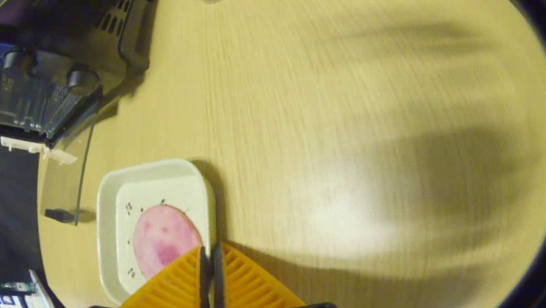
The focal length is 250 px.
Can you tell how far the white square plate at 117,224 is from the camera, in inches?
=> ~7.4 in
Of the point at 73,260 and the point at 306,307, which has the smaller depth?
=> The point at 306,307
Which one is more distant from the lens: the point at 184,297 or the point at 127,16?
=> The point at 127,16
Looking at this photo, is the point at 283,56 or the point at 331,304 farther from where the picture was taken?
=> The point at 283,56
